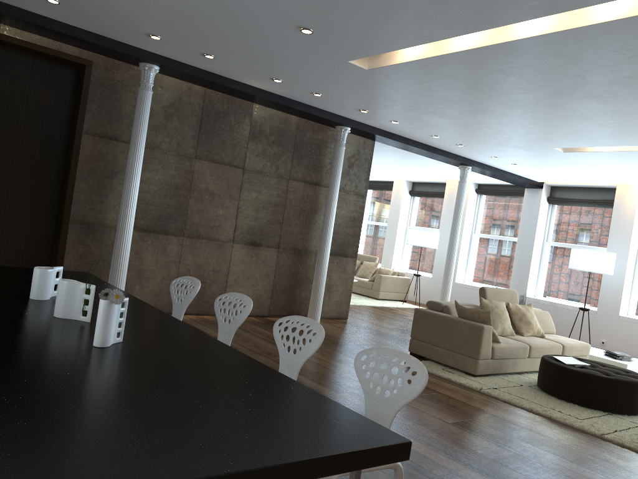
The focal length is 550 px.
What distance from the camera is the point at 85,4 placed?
4.90 m

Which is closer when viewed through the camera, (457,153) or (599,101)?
(599,101)

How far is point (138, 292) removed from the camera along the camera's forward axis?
22.0 ft

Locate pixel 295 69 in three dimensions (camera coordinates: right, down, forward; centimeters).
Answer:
(-25, -182, 591)

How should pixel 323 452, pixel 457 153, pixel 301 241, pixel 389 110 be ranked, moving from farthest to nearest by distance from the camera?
pixel 457 153 → pixel 301 241 → pixel 389 110 → pixel 323 452

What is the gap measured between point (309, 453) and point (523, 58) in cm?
415

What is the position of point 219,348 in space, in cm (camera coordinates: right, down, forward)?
(-44, 48, 246)

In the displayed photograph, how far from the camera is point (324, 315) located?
8575 millimetres

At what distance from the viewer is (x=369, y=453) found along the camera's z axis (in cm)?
154

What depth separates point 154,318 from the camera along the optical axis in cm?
290

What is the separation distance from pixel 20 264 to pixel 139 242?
4.20ft

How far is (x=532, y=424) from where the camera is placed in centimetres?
461

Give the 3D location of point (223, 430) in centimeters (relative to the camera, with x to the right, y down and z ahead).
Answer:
(-26, 52, 151)

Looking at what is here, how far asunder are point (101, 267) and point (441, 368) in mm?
4054

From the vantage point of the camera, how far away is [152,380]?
1.86 meters

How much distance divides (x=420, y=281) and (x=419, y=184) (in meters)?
2.55

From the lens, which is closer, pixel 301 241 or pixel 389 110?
pixel 389 110

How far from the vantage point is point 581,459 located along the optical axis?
3931 millimetres

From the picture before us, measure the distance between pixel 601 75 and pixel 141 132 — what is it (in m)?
4.68

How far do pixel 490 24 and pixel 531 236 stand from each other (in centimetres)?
807

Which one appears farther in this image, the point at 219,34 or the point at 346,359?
the point at 346,359

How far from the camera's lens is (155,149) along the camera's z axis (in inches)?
262

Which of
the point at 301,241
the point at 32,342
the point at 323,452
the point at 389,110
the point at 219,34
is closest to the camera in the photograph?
the point at 323,452
